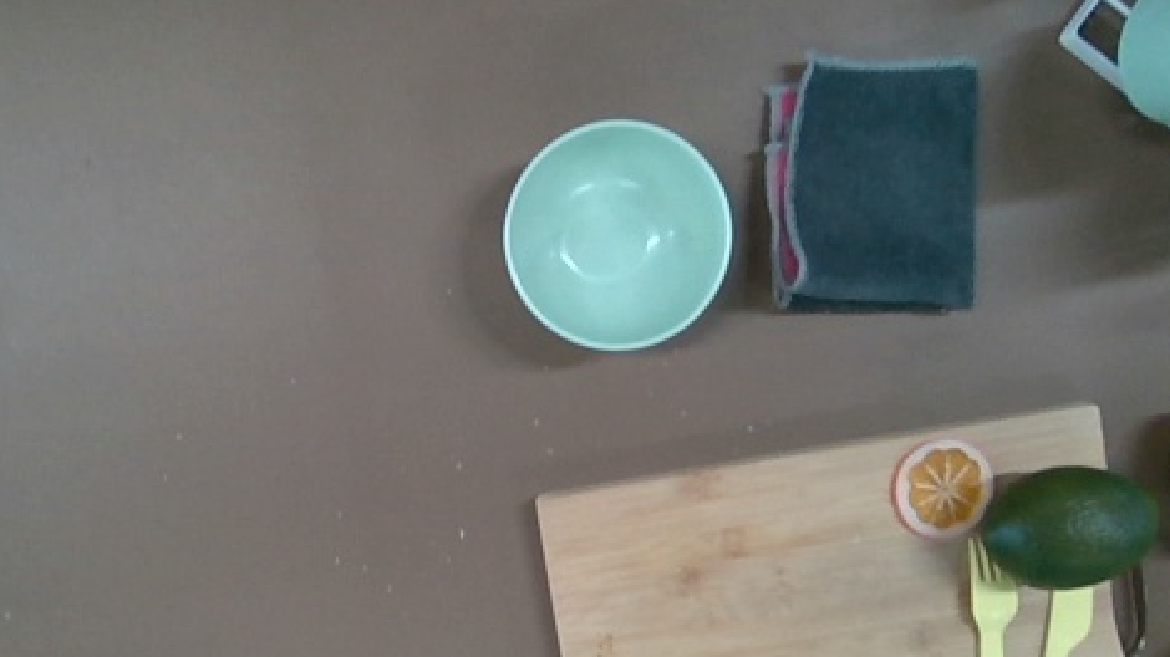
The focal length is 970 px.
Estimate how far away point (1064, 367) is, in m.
0.562
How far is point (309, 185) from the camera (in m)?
0.564
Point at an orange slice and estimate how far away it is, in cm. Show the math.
Location: (944, 479)
Edge pixels: (894, 490), (992, 490)
Size in pixels = 992 - 894 = 98 px
True size ≈ 5.6 cm
Depth = focal length * true size / size in pixels = 970 * 5.6 / 98 = 55.4 cm
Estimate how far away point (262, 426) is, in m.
0.579
